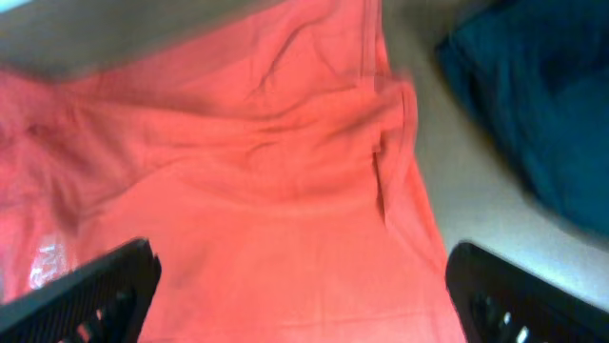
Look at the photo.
Q: Is the fingertip distance to the navy garment located at (x=523, y=57) shorter than 15 cm?
A: No.
